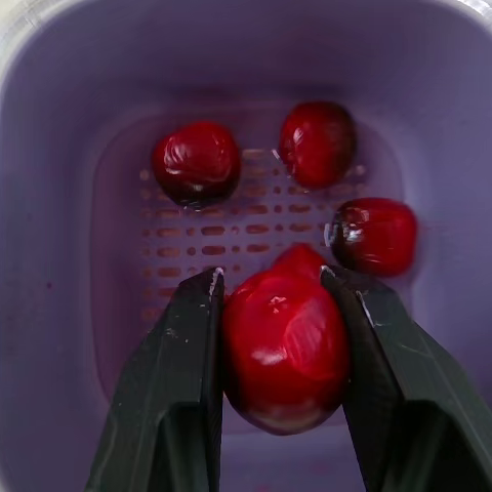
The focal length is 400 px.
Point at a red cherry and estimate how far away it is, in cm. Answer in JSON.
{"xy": [285, 347], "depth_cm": 6.9}
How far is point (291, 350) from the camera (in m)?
0.069
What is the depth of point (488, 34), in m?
0.101
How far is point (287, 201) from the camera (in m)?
0.157
